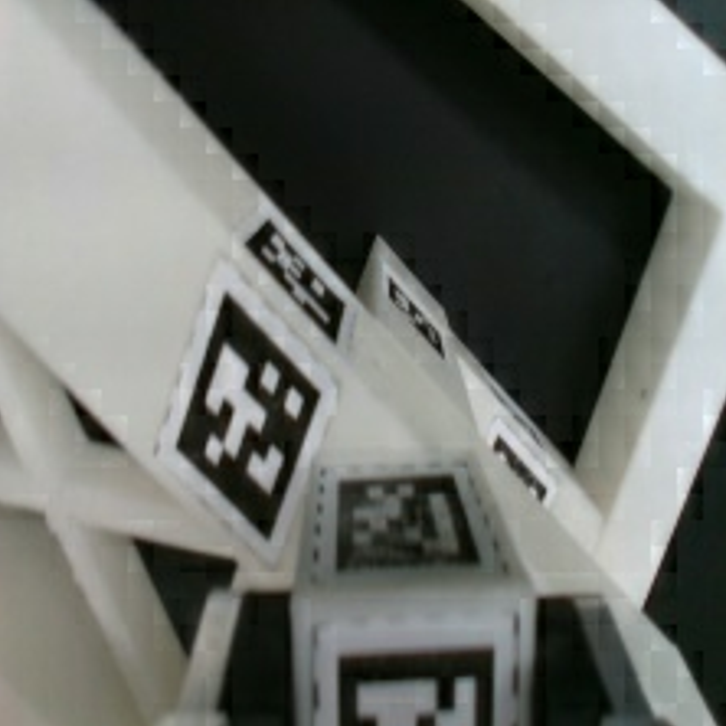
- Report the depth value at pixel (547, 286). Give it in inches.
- Roughly 7.4 inches.
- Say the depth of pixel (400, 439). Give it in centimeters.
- Roughly 9.8 centimeters.
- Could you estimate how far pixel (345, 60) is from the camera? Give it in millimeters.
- Roughly 178 millimeters.
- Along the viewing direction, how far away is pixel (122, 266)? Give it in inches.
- Roughly 3.8 inches.
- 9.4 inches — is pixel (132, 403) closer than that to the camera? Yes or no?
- Yes.
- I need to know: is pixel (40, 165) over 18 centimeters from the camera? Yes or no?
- No.
